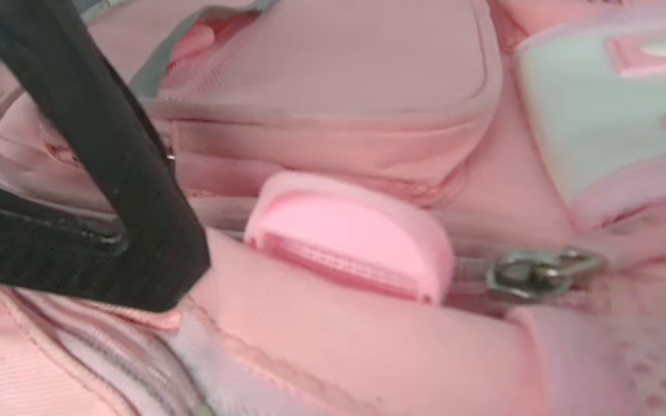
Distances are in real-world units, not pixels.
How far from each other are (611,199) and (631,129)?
3.2cm

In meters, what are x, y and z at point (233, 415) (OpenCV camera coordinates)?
(-0.016, 0.030, 0.087)

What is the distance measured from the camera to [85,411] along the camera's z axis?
0.10 metres

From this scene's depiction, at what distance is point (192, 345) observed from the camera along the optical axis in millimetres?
97

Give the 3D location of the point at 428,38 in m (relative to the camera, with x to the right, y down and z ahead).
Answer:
(0.027, -0.049, 0.197)

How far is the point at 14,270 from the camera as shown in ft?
0.28

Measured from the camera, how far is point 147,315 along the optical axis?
0.10 m

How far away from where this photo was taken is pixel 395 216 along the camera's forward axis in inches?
4.04

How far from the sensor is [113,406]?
0.317 feet

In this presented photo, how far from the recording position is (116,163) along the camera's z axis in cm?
8.7

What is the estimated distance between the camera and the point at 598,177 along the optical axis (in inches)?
6.16

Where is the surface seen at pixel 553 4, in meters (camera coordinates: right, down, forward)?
(0.071, -0.065, 0.229)

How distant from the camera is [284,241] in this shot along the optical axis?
0.11 metres
